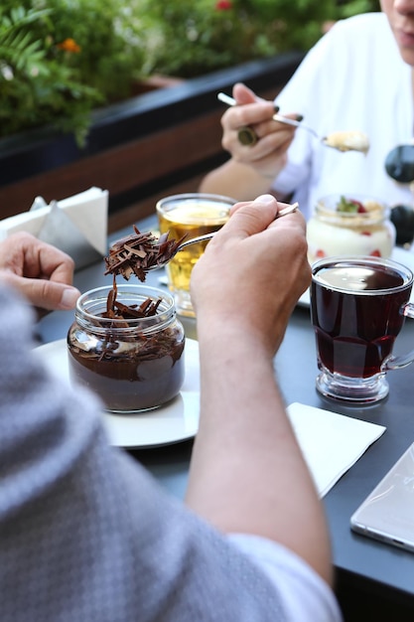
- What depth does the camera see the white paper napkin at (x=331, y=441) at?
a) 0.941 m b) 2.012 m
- a
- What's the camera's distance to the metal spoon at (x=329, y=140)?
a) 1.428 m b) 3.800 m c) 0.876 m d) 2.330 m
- a
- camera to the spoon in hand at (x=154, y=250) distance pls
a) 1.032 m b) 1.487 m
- a
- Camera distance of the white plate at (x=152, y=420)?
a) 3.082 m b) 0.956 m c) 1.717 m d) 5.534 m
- b
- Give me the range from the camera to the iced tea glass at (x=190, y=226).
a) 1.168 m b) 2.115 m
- a
